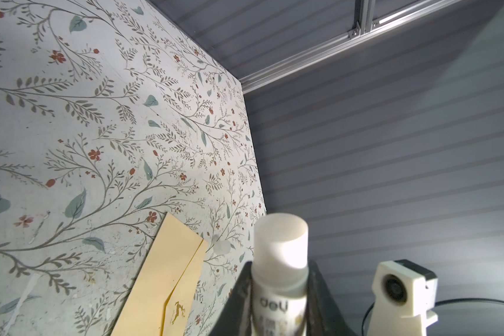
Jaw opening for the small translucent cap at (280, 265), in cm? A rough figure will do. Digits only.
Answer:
2
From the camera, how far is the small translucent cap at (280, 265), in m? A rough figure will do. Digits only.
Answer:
0.07
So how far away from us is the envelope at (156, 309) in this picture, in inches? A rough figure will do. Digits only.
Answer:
10
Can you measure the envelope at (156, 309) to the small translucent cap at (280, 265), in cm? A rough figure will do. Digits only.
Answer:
30
